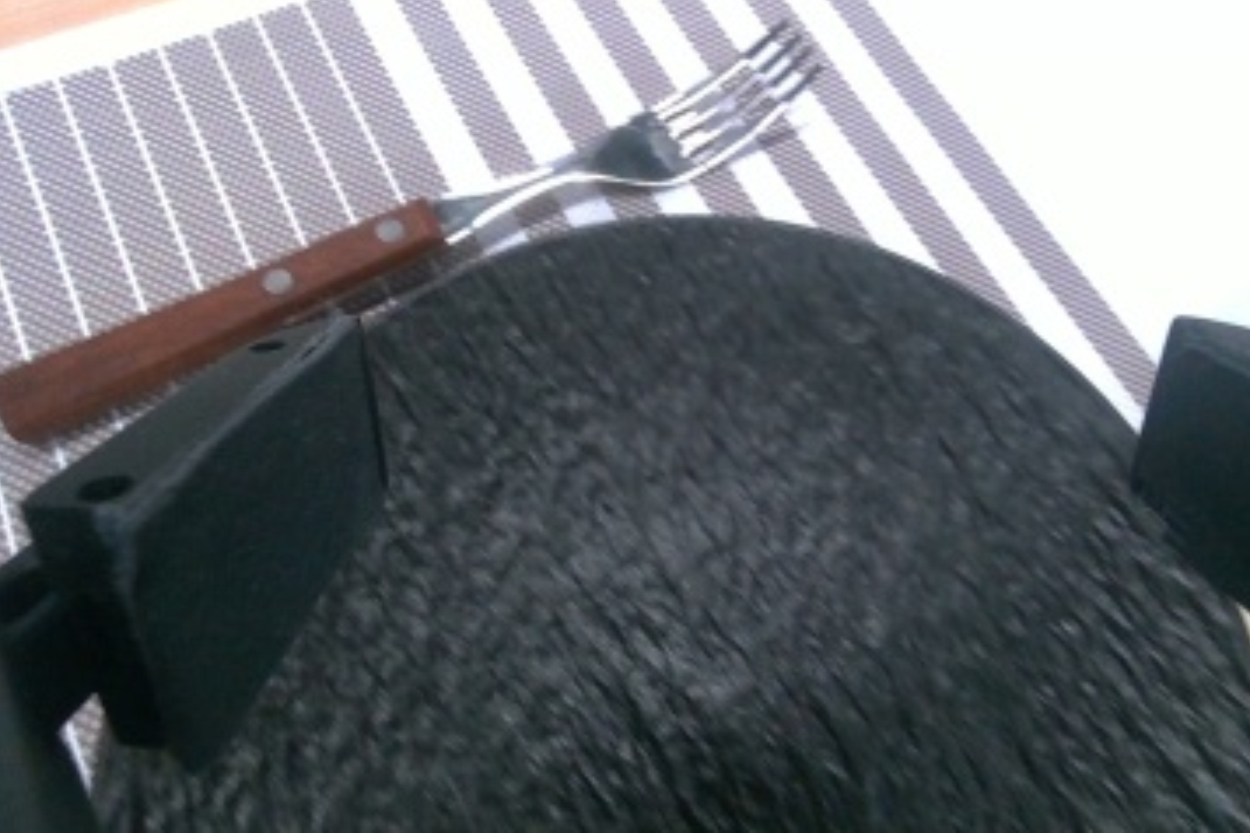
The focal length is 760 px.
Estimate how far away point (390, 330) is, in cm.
15.2
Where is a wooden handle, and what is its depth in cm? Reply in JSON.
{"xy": [57, 390], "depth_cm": 15.7}
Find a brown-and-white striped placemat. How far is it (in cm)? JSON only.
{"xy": [187, 159], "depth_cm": 18.7}
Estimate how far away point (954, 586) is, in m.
0.159
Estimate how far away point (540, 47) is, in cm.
20.8
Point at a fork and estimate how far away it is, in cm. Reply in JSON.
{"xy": [691, 131], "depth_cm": 20.2}
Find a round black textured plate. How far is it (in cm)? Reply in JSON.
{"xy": [768, 586], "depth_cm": 15.8}
